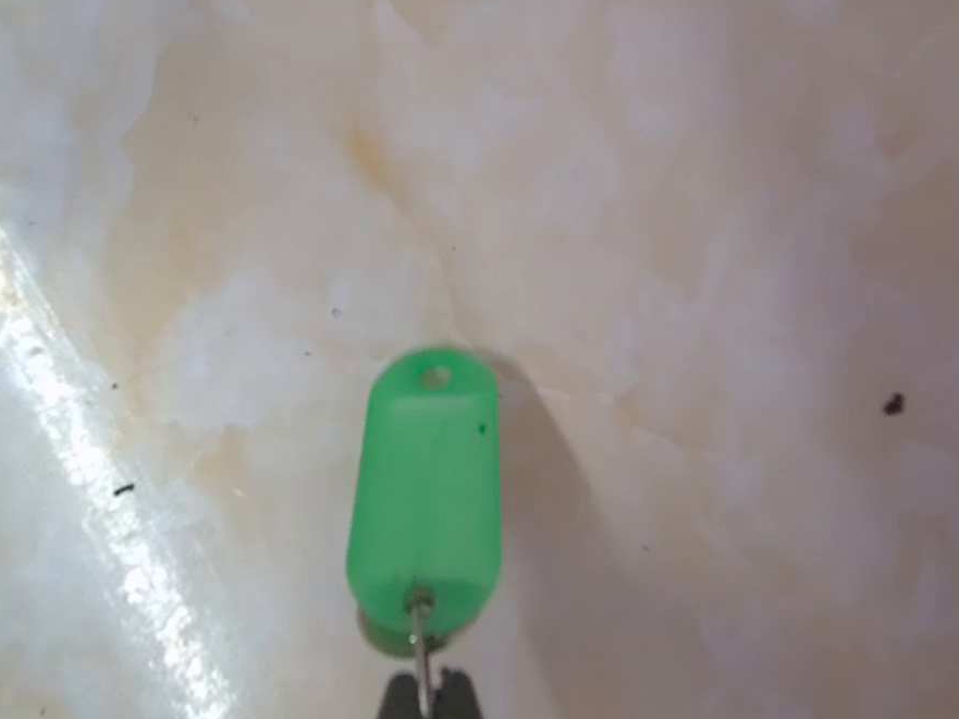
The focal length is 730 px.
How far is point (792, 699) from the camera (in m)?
0.14
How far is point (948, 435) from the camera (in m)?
0.14
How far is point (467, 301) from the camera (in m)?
0.13
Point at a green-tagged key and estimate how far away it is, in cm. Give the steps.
Pixel: (426, 524)
Endpoints: (423, 350), (423, 632)
Size in pixels = 632 - 350 = 282 px
Actual size ~ 4.2 cm
Depth = focal length * actual size / size in pixels = 730 * 4.2 / 282 = 10.9 cm
